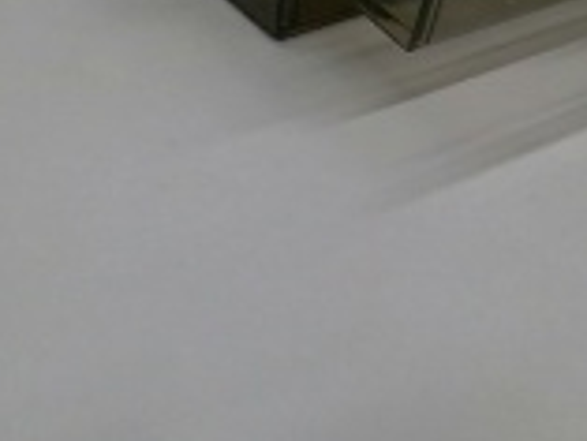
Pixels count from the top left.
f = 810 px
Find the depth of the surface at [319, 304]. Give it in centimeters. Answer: 21.4cm
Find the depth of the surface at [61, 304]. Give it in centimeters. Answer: 20.4cm
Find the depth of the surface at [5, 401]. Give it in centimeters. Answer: 18.1cm
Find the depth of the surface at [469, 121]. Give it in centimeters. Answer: 28.1cm
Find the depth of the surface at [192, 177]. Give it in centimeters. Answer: 24.5cm
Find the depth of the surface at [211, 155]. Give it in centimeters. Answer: 25.4cm
